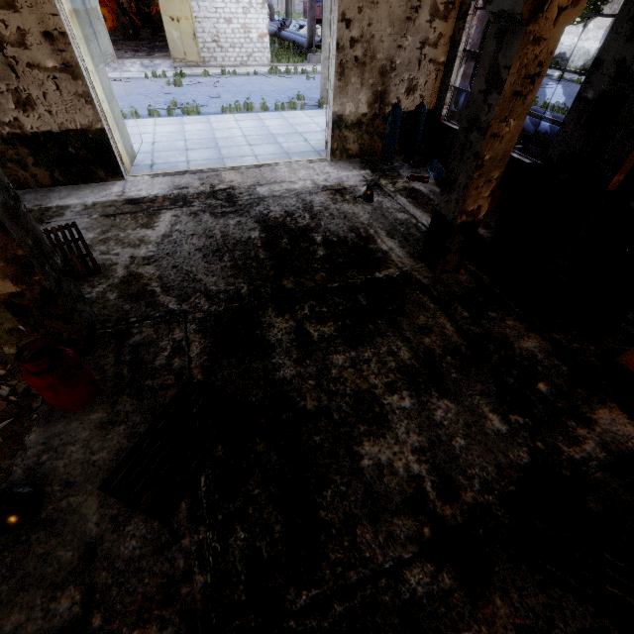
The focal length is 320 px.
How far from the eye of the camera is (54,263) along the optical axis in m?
3.82

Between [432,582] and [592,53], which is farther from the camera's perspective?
[592,53]

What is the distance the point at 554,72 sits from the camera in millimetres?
23844

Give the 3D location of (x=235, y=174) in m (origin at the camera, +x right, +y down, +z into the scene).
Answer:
(-2.21, -3.84, 8.56)

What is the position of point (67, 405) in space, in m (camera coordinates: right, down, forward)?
(-2.76, 0.98, 3.51)

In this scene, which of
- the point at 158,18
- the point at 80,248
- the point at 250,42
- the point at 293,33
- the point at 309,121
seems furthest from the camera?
the point at 158,18

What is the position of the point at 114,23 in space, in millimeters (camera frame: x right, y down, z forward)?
(-20929, -30345, 32750)

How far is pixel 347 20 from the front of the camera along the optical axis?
7.33m

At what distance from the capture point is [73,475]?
10.5 ft

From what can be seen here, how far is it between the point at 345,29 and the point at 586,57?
1092 inches

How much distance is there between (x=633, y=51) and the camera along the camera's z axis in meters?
5.00

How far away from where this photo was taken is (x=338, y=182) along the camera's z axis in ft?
27.5

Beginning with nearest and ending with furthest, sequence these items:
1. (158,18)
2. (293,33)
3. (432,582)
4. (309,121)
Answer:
(432,582)
(309,121)
(293,33)
(158,18)

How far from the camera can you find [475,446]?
3.52 metres

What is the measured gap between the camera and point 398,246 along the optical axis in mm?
6324

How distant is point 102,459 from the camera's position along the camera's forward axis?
3309 mm

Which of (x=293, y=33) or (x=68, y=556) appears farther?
(x=293, y=33)

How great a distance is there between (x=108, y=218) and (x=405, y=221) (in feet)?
21.1

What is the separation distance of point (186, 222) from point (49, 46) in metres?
4.11

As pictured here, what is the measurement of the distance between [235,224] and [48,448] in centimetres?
489

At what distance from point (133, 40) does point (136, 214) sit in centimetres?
3209

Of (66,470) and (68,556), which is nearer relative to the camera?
(68,556)

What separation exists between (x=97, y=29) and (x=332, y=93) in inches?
231
